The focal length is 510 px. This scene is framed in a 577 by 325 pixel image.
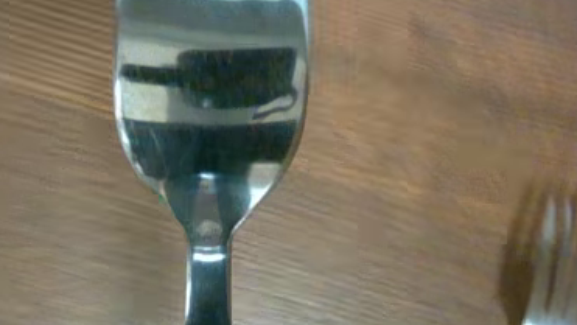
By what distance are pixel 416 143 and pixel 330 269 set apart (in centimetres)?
5.4

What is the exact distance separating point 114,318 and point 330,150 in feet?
0.313

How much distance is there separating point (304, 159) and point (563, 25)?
0.108 metres

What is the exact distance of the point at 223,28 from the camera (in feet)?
0.342

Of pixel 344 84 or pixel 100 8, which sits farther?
pixel 344 84

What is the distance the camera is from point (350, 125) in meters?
0.183

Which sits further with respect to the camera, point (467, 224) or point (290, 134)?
point (467, 224)

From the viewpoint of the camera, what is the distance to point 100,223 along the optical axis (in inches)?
6.43

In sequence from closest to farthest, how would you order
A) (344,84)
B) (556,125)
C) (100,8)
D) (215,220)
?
(215,220), (100,8), (344,84), (556,125)

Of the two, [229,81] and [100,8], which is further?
[100,8]

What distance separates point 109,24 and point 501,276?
0.168m

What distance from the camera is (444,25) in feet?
0.630

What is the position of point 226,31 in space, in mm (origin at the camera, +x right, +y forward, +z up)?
(-13, 104, 27)

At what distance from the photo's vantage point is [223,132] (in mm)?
102

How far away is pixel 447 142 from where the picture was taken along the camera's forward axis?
0.193m

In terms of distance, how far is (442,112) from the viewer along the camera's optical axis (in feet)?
0.631

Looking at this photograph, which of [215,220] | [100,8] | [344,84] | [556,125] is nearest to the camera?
[215,220]

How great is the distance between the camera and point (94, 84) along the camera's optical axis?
0.534 feet

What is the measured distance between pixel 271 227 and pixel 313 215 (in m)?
0.016

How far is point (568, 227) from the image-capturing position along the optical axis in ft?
0.678

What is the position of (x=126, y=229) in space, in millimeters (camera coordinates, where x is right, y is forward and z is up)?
(-55, 166, -23)

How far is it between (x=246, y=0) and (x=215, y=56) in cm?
1.4

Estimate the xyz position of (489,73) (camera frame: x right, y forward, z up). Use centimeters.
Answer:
(7.1, 19.7, 3.2)
